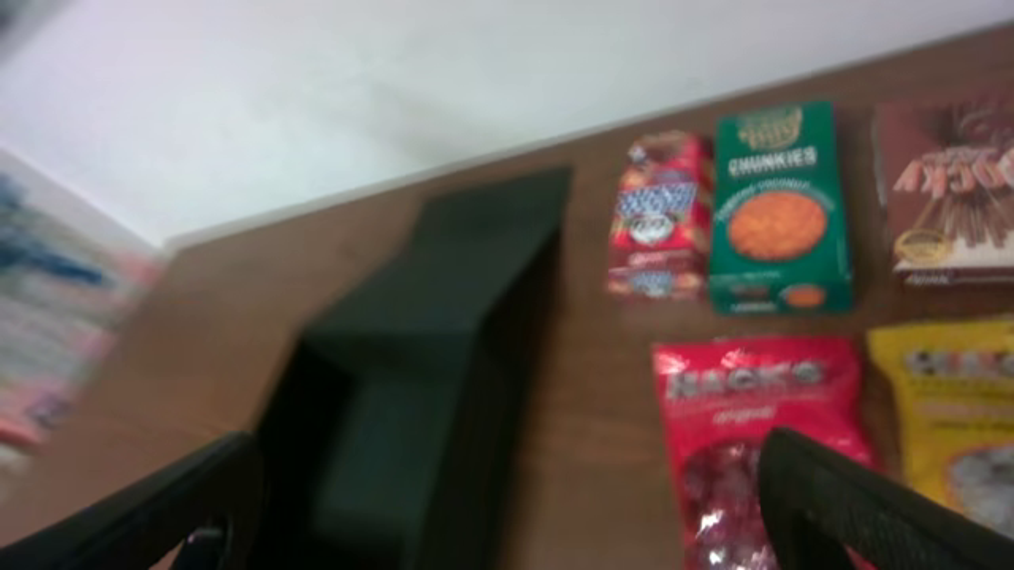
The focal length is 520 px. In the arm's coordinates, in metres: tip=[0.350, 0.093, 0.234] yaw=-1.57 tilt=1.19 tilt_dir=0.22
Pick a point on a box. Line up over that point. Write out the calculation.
Box: at (404, 428)
Going straight down, the gripper lands: below the image
Error right in the image ≈ -0.222 m
Error up in the image ≈ 0.149 m
Image right, in the arm's axes = (cos(yaw), sin(yaw)) = (cos(-1.57), sin(-1.57)) = (0.001, -1.000)
Image up, in the arm's axes = (-sin(yaw), cos(yaw)) = (1.000, 0.001)
Move = error right × image right + error up × image up = -0.222 × (0.001, -1.000) + 0.149 × (1.000, 0.001) = (0.149, 0.222) m
Goal = tip + move = (0.350, 0.093) + (0.149, 0.222) = (0.499, 0.315) m
Distance to move = √(0.149² + 0.222²) = 0.267 m
Lined up before the move (within 0.02 m)? 0.267 ≥ 0.02, so no
